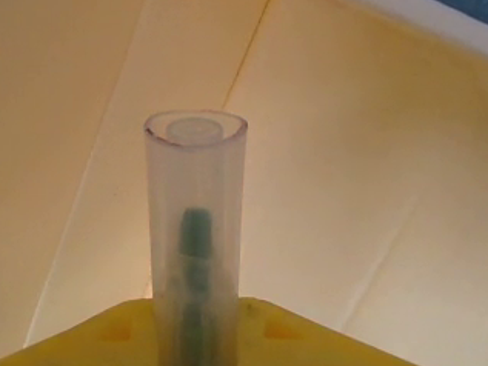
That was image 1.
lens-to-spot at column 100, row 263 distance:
4.7 inches
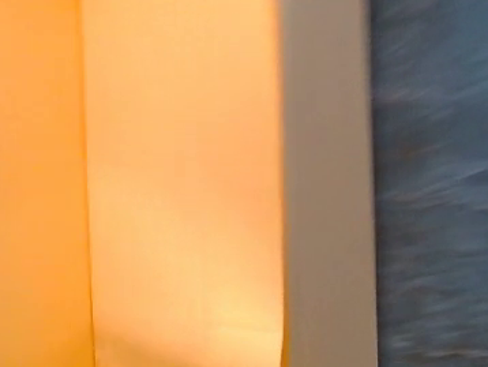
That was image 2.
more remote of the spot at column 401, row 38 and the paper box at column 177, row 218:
the paper box at column 177, row 218
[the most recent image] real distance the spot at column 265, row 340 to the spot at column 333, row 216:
1.7 inches
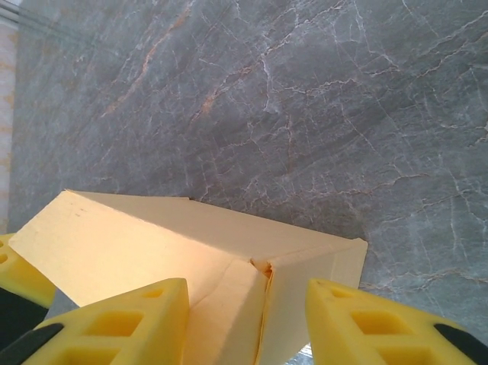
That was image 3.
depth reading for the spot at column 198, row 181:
10.1 inches
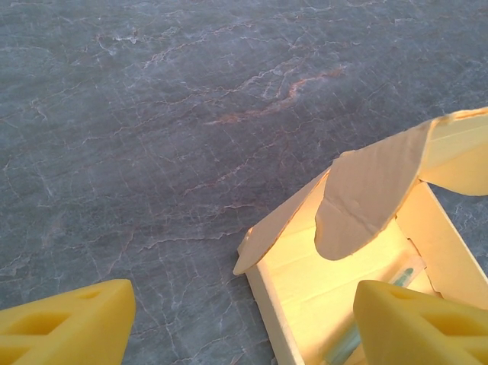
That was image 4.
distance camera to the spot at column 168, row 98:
10.5 inches
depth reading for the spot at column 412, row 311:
2.8 inches
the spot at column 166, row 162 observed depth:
9.5 inches
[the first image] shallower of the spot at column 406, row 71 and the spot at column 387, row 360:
the spot at column 387, row 360
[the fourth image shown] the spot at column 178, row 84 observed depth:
10.8 inches
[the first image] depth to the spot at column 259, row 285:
6.1 inches
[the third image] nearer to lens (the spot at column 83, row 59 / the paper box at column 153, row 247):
the paper box at column 153, row 247
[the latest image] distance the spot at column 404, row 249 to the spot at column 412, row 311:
8.2 inches
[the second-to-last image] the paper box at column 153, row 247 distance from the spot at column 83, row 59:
15.9 inches
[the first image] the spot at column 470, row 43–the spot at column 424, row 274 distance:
2.0 inches
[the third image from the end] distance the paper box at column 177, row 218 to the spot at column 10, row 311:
2.1 inches
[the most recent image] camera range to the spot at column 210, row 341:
7.6 inches
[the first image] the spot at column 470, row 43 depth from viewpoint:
4.8 inches
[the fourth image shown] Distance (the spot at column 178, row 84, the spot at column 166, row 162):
3.2 inches
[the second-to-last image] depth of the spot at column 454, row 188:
5.8 inches
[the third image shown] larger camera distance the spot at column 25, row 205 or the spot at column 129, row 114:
the spot at column 25, row 205
